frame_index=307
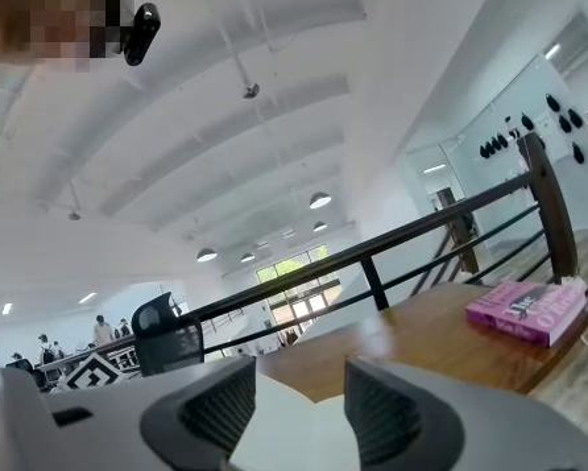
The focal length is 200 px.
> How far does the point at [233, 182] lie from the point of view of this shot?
4.59 m, roughly.
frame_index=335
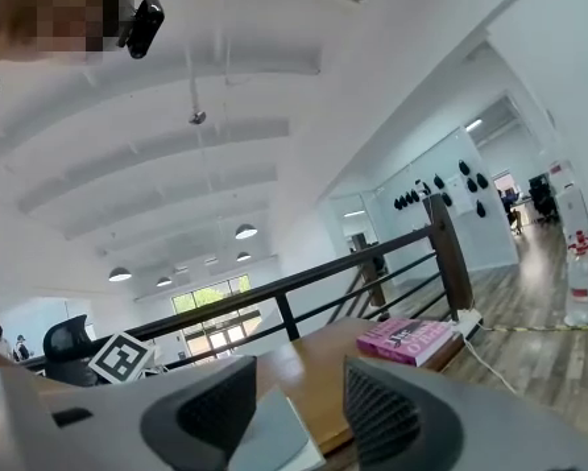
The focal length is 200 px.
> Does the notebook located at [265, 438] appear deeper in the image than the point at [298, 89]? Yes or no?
No.
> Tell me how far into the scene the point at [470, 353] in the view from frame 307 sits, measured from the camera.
0.26 m, roughly.
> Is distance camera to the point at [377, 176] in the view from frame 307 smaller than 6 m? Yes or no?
Yes.
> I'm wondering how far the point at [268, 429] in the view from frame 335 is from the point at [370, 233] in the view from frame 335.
Estimated: 4.55 m.
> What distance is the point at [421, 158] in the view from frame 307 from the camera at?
Close to 3.44 m.
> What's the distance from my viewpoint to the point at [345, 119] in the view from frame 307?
That's 3.98 m.
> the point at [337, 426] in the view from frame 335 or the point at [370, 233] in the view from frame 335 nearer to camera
The point at [337, 426] in the view from frame 335.
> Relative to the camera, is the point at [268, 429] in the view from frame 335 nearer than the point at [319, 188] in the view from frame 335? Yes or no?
Yes.
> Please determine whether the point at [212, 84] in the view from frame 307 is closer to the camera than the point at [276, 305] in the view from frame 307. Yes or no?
Yes.
